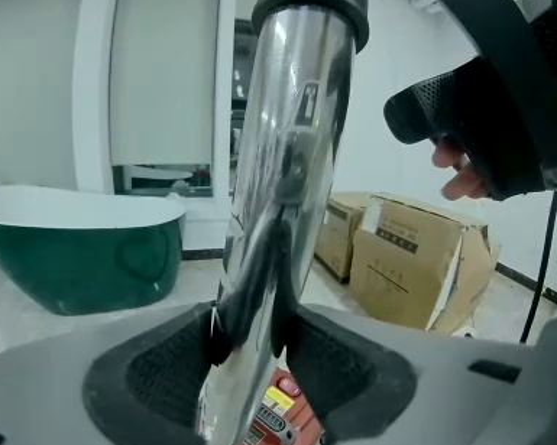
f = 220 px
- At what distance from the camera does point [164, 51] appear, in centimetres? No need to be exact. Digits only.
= 113
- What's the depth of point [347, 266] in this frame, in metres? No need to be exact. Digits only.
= 1.42
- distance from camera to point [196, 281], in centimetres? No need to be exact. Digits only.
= 137
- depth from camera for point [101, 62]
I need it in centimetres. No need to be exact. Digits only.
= 92
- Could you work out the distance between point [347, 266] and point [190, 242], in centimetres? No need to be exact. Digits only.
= 111
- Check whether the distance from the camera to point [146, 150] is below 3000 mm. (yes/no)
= yes
